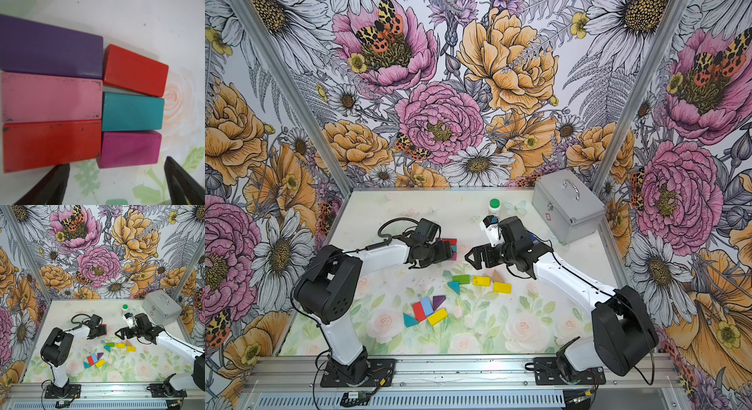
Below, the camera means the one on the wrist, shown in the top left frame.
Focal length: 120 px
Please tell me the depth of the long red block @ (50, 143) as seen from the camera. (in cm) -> 7.5
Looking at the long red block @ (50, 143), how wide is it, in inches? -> 1.1
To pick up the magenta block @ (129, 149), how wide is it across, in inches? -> 1.2
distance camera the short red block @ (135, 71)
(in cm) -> 9.9
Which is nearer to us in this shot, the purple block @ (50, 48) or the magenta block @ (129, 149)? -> purple block
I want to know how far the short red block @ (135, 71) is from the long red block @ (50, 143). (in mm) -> 81
